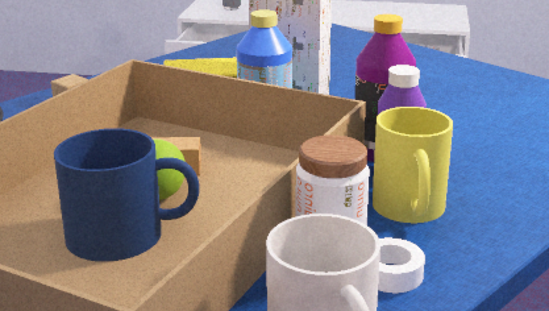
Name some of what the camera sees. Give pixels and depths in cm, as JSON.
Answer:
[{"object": "mug", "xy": [323, 299], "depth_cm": 54.5}]

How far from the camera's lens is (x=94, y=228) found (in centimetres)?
67.1

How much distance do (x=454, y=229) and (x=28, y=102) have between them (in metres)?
0.583

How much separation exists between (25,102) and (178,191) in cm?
33.7

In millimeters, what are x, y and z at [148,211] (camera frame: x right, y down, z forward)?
(-109, 48, 688)

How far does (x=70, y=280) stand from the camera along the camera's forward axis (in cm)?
66.1

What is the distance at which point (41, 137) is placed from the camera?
0.828 m

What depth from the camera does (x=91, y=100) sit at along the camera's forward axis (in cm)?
88.8

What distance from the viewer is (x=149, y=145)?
2.315ft

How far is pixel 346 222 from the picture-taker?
603 millimetres

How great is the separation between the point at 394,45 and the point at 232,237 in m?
0.316

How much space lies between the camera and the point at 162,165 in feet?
2.260

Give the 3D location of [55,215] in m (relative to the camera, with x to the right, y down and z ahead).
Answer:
(-0.208, 0.057, 0.757)

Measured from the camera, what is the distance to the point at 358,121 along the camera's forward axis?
2.669 ft

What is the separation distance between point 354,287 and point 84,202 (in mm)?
247
